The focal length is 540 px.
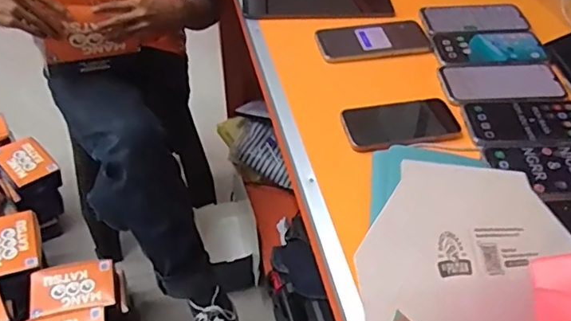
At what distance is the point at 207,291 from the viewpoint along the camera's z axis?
1124mm

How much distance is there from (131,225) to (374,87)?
1.796ft

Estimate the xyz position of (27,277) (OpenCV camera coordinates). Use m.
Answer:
(-0.577, 0.262, 1.237)

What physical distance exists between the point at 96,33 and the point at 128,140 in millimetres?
224

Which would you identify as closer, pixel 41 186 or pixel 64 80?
pixel 64 80

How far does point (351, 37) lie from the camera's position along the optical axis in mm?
820

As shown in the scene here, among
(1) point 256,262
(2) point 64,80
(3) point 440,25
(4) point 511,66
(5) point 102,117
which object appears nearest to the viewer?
(4) point 511,66

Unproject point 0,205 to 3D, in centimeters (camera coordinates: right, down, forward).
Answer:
(-78.9, 12.5, 152.6)

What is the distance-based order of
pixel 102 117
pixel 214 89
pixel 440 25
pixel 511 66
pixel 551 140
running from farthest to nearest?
pixel 214 89 > pixel 102 117 > pixel 440 25 > pixel 511 66 > pixel 551 140

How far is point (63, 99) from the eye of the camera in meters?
1.15

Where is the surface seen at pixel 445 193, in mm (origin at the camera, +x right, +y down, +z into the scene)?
(119, 24, 396)

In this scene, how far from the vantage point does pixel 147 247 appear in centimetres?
102.7

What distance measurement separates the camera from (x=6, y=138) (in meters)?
1.55

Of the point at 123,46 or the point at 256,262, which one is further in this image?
the point at 256,262

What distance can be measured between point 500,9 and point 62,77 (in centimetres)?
84.6

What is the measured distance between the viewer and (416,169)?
1.252 feet

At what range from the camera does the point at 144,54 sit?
1.22m

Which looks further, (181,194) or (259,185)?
(259,185)

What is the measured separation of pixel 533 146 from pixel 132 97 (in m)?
0.81

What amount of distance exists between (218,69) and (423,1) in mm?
760

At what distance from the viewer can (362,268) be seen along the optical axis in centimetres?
37.2

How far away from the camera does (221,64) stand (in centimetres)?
152.6

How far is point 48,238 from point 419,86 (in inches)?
50.44
